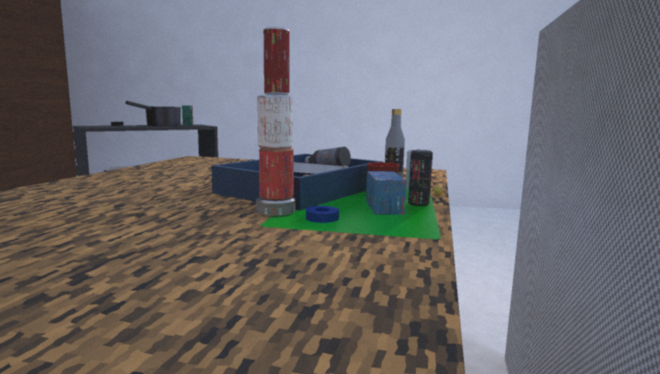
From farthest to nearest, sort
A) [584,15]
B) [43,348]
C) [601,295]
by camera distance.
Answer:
[584,15] > [601,295] > [43,348]

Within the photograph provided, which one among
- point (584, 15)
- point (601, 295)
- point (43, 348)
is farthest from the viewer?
point (584, 15)

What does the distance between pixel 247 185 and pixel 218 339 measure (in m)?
0.647

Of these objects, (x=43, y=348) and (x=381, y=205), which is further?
(x=381, y=205)

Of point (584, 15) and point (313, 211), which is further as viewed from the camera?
point (584, 15)

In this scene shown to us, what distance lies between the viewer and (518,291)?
1.569 m

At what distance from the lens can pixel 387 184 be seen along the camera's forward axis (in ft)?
3.057

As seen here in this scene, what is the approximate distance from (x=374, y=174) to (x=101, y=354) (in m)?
0.713

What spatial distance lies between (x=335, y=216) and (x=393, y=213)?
14.5 centimetres

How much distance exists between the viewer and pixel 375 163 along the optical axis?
119.4cm

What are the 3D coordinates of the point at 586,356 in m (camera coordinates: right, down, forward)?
(0.527, 0.349, 0.868)

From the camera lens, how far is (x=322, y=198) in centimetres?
103.6

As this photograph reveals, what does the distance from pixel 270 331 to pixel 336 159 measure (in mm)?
843

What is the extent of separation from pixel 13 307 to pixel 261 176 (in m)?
0.495

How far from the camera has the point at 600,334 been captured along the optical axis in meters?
0.804

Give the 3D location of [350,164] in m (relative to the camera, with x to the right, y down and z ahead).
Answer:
(0.063, -0.071, 1.332)

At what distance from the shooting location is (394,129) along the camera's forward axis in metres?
1.295

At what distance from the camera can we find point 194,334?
442 millimetres

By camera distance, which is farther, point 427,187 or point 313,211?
point 427,187

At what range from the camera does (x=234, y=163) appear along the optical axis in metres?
1.169

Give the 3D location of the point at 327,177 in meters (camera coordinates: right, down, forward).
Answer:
(-0.006, -0.024, 1.042)

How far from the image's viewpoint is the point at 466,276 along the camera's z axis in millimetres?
2583

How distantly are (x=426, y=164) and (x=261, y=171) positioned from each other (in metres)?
0.390
